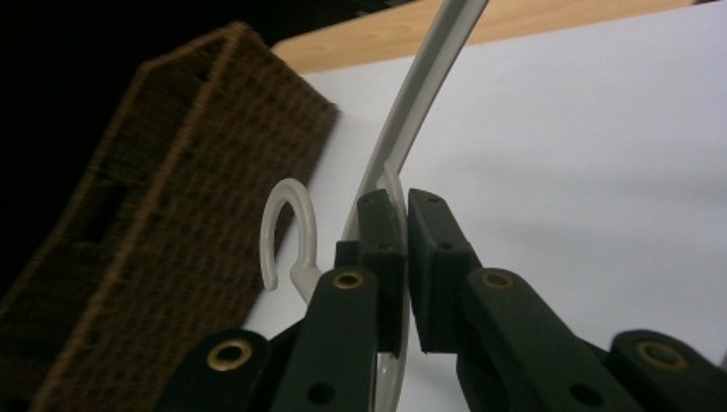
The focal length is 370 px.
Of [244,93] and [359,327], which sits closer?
[359,327]

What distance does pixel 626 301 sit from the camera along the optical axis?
6.90 inches

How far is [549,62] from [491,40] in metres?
0.08

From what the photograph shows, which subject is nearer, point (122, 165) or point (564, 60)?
point (564, 60)

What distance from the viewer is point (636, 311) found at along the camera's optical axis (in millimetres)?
171

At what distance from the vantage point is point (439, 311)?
0.266 feet

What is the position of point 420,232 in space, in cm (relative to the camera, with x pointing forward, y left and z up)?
(8.9, -1.4, -0.6)

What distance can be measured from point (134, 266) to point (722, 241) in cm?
33.6

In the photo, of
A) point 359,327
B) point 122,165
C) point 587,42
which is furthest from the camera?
point 122,165

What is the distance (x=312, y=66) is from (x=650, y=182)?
0.41m

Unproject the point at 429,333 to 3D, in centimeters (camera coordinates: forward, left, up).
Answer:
(8.3, -1.5, -2.9)

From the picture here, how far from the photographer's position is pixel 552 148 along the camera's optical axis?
227 mm

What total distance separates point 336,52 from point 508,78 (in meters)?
0.26

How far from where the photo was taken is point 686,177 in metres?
0.18

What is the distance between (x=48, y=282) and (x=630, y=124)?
0.58 meters

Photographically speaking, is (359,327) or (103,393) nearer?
(359,327)

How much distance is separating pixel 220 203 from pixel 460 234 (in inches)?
9.98

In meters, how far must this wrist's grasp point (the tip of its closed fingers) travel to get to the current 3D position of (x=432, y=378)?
0.14

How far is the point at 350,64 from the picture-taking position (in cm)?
43.6

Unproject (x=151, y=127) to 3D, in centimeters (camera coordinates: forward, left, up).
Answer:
(48.3, 27.5, 10.1)

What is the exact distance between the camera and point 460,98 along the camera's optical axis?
289 mm

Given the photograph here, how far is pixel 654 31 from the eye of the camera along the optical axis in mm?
220

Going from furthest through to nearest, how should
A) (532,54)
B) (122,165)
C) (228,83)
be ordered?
(122,165), (228,83), (532,54)

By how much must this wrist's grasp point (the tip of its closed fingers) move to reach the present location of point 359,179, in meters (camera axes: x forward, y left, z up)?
(0.207, 0.012, 0.029)

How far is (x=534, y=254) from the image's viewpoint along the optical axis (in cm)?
20.9

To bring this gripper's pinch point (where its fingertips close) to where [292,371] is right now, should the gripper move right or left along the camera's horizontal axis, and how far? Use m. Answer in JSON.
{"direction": "left", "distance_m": 0.019}

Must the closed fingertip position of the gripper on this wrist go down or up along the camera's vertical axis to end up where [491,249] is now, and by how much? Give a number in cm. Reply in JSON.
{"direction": "down", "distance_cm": 2.0}
